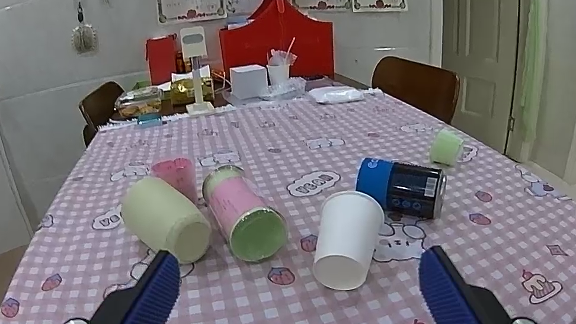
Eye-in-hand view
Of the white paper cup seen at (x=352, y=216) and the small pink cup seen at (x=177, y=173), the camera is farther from the small pink cup.
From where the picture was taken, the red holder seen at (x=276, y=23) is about 48.6 inches away.
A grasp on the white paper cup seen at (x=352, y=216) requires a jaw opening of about 2.3 inches.
